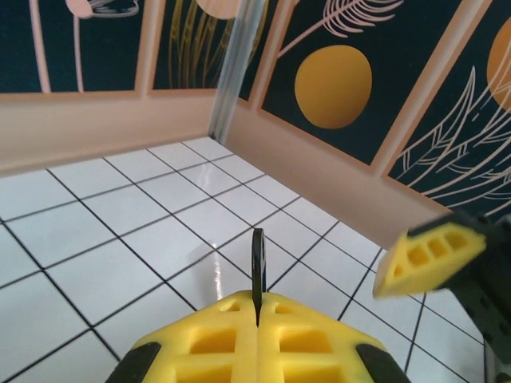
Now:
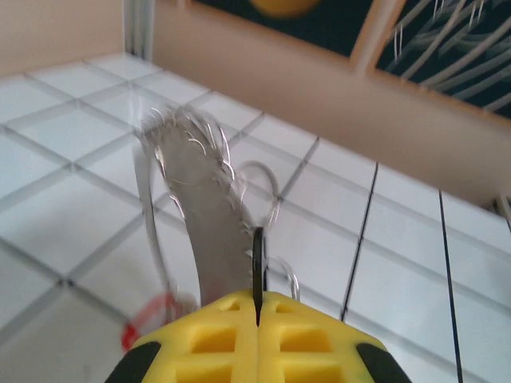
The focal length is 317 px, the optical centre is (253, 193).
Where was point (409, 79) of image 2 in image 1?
[413, 189]
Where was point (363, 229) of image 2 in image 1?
[355, 293]
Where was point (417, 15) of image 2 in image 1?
[419, 146]
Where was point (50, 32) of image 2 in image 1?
[165, 121]
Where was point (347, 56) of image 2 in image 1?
[368, 165]
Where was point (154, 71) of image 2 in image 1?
[226, 154]
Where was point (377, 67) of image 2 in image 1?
[389, 176]
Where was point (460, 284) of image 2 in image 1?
[420, 347]
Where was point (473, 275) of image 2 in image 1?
[434, 344]
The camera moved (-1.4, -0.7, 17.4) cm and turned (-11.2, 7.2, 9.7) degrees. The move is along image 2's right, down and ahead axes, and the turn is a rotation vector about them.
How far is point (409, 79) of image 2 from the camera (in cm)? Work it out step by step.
Same point in image 1: (413, 189)
Lens distortion: small
Without the rotation = (413, 189) rotated by (11.2, -7.2, -9.7) degrees = (362, 105)
Parallax in x = 362 - 409 = -47 px
Pixels from centre = 362 - 253 = 109 px
Depth = (focal length · move right - pixels from centre · move ahead) / parallax = (317 · (-1.4) - 109 · 17.4) / (-47) = (-443.8 - 1896.6) / (-47) = -2340.4 / (-47) = 49.8 cm
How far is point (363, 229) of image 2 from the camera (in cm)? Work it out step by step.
Same point in image 1: (355, 293)
Lens distortion: small
Without the rotation = (355, 293) rotated by (11.2, -7.2, -9.7) degrees = (319, 212)
Parallax in x = 319 - 363 = -44 px
Pixels from centre = 319 - 253 = 66 px
Depth = (focal length · move right - pixels from centre · move ahead) / parallax = (317 · (-1.4) - 66 · 17.4) / (-44) = (-443.8 - 1148.4) / (-44) = -1592.2 / (-44) = 36.2 cm
